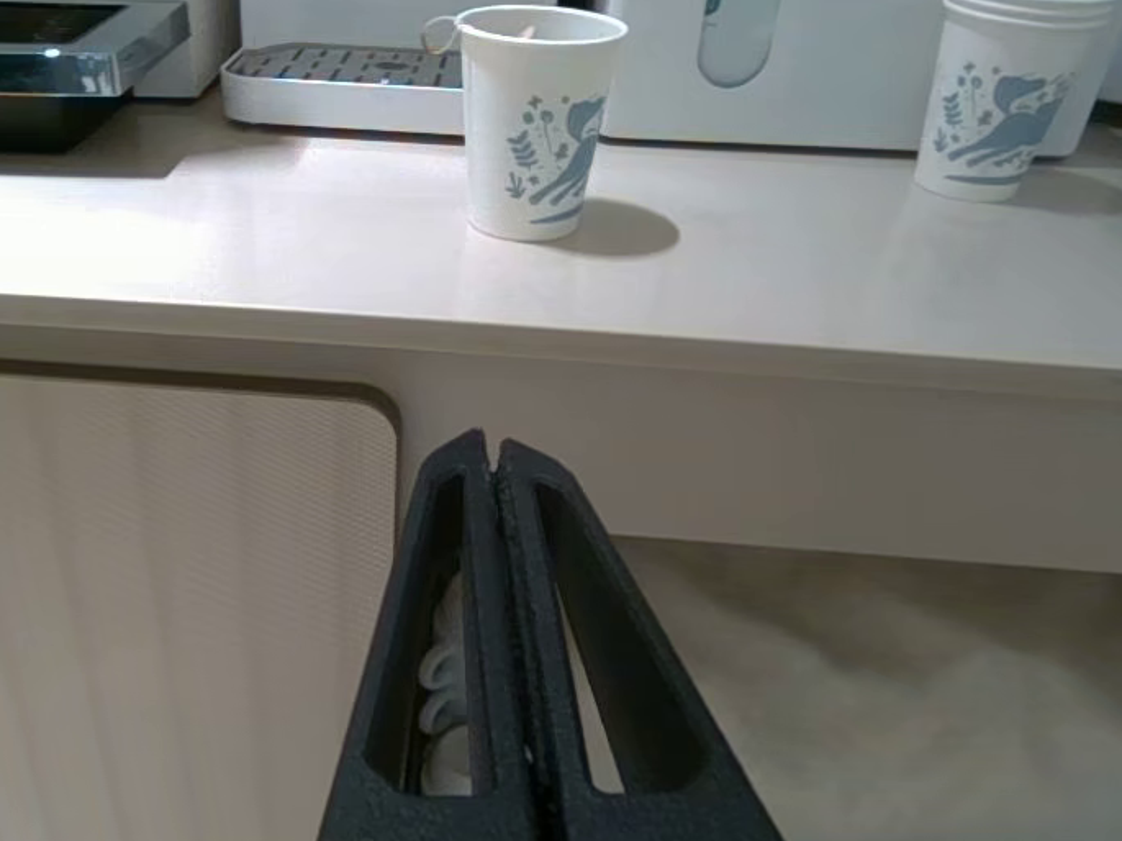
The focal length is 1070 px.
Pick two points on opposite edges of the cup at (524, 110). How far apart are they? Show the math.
Physical span ≈ 10.7 cm
Opposite edges: (524, 5), (524, 240)
Span in the image = 240 - 5 = 235 px
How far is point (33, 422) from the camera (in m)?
0.459
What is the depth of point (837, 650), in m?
0.714
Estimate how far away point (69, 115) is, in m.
0.557
